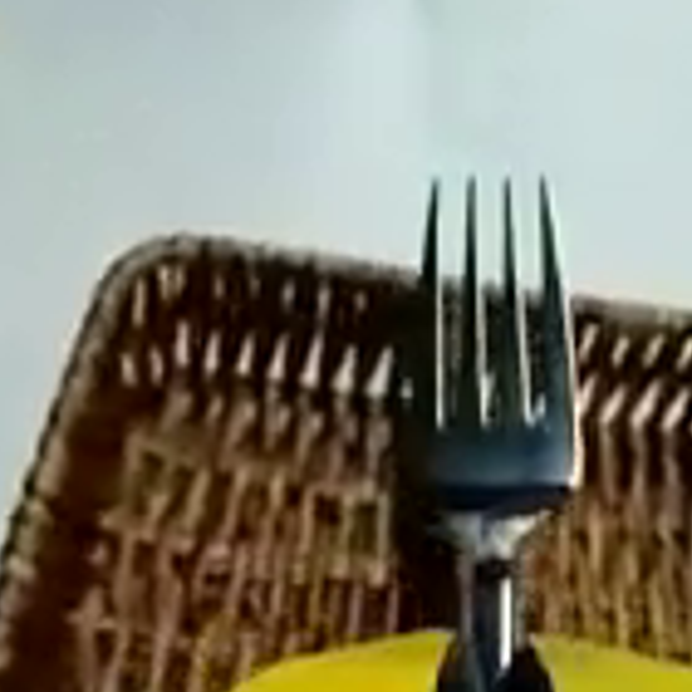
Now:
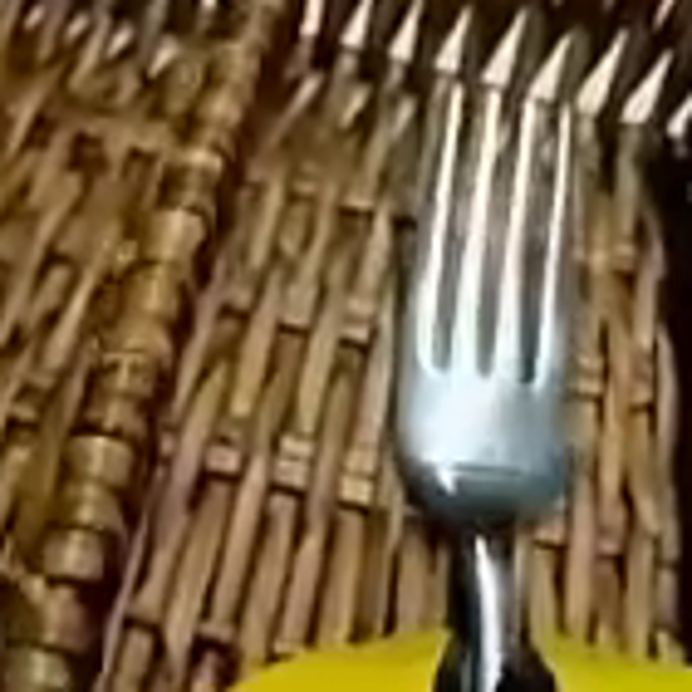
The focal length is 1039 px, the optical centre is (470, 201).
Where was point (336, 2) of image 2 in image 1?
hidden
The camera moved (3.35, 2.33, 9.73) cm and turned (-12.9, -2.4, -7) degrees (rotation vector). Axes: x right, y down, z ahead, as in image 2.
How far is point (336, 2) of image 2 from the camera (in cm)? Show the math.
In image 1: hidden, so can't triangulate
Estimated depth ≈ 18.4 cm
